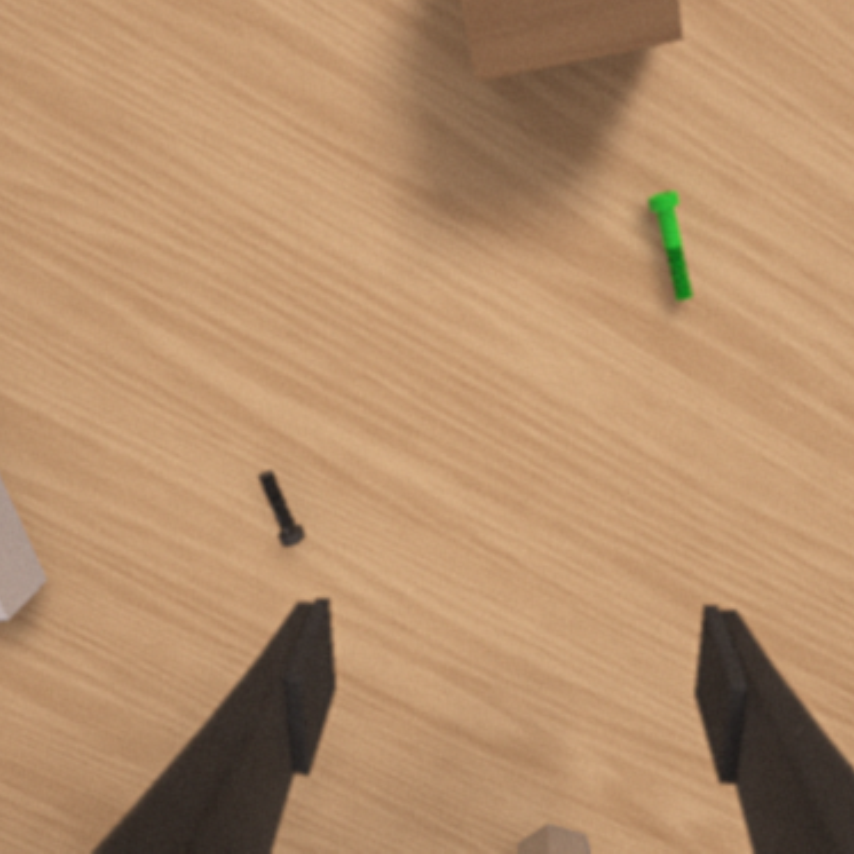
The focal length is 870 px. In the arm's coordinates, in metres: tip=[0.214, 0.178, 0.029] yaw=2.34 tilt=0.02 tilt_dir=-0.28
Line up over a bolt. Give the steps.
Bolt: at (671, 241)
Going straight down, the gripper lands at: (523, 441)
Offset right in the image ≈ 0.029 m
Offset up in the image ≈ 0.046 m
Image right, in the arm's axes = (cos(yaw), sin(yaw)) = (cos(2.34), sin(2.34)) = (-0.696, 0.718)
Image up, in the arm's axes = (-sin(yaw), cos(yaw)) = (-0.718, -0.696)
Move = offset right × image right + offset up × image up = 0.029 × (-0.696, 0.718) + 0.046 × (-0.718, -0.696) = (-0.053, -0.011) m
Target = tip + move = (0.214, 0.178) + (-0.053, -0.011) = (0.161, 0.167) m
Distance to move = √((-0.053)² + (-0.011)²) = 0.054 m
Already lined up (within 0.02 m)? 0.054 ≥ 0.02, so no
